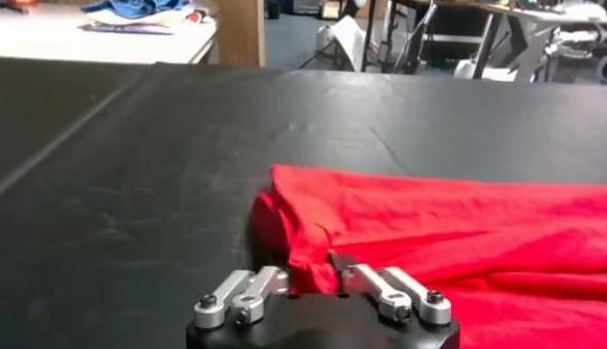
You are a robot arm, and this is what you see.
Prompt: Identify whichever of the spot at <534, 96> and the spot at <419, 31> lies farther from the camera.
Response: the spot at <419, 31>

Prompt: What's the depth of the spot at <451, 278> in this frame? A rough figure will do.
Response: 9 inches

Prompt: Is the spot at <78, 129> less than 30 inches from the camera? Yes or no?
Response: yes

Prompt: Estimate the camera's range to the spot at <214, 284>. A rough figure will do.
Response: 8 inches

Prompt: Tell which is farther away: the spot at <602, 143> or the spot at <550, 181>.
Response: the spot at <602, 143>

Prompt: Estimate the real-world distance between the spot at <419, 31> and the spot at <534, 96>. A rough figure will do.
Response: 67 inches

